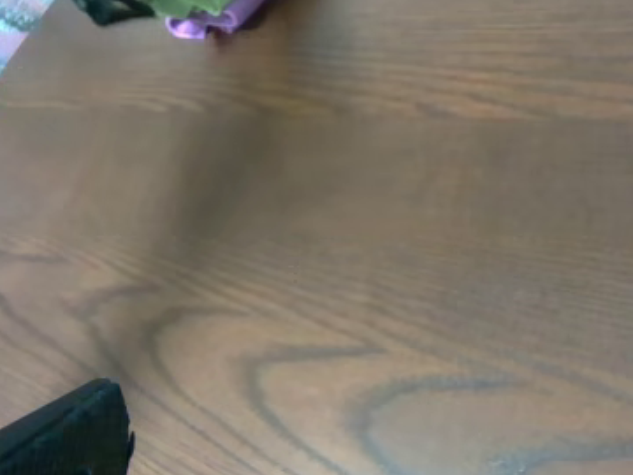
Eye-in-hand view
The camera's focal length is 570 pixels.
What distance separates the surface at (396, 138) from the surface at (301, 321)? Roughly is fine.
About 6 in.
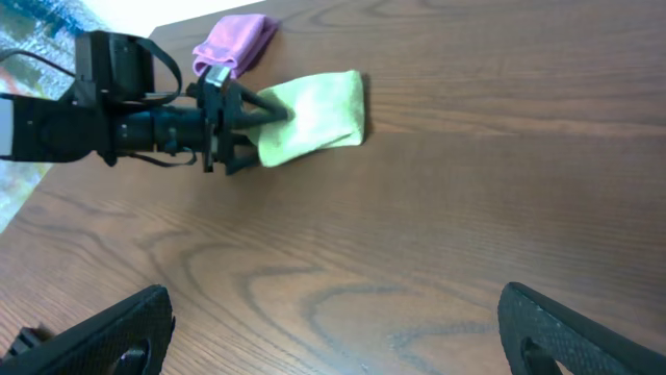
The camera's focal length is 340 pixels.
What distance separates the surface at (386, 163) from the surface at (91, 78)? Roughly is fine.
About 12 in.
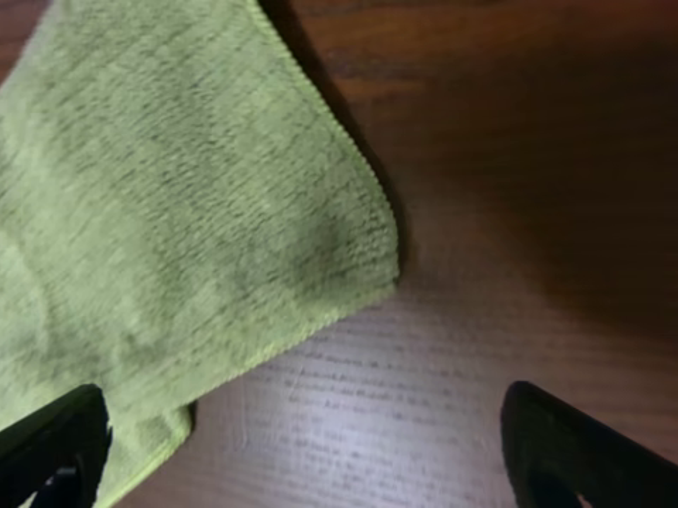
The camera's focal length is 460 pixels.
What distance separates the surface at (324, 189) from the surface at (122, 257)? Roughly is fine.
About 3 in.
